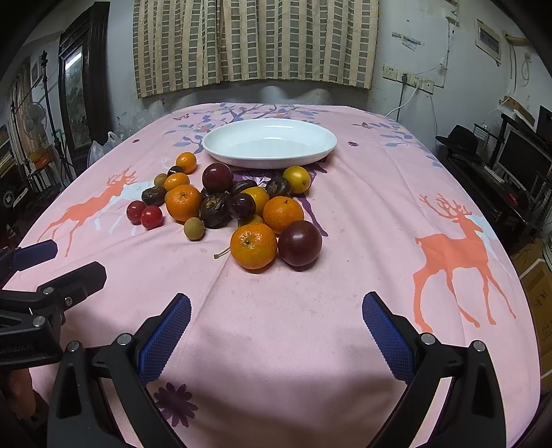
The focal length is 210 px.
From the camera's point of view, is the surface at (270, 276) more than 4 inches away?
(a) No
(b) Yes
(b) Yes
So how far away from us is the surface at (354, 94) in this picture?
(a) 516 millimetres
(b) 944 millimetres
(b) 944 millimetres
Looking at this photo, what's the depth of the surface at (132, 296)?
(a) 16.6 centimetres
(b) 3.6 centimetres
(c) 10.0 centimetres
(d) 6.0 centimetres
(a) 16.6 centimetres
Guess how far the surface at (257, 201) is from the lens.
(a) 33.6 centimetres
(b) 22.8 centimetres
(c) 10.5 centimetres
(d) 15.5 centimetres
(b) 22.8 centimetres
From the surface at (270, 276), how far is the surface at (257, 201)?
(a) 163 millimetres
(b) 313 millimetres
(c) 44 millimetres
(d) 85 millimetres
(d) 85 millimetres
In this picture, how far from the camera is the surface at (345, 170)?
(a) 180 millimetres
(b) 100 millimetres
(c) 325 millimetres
(c) 325 millimetres
